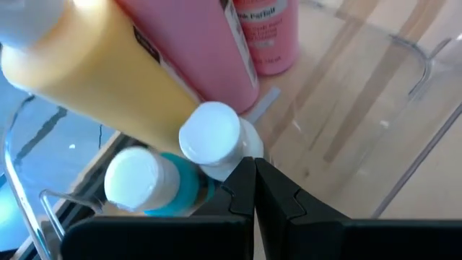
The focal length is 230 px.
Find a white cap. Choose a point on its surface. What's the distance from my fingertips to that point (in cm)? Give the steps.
Where the fingertips would meet: pixel (254, 173), depth ≈ 11.0 cm
White cap: pixel (141, 178), depth ≈ 9.8 cm
Forward = object depth - fingertip depth = 9.8 - 11.0 = -1.2 cm
Right of the fingertips ≈ -4.8 cm
Down from the fingertips ≈ 0.0 cm
Distance = sqrt(forward^2 + right^2 + down^2) = sqrt((-1.2)^2 + (-4.8)^2 + 0.0^2) = 4.9 cm
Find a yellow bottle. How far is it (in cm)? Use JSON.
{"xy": [77, 60], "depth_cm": 7.8}
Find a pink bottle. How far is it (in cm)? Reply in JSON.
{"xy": [191, 28], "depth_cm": 10.4}
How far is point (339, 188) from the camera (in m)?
0.168
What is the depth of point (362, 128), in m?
0.176
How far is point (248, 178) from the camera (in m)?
0.083
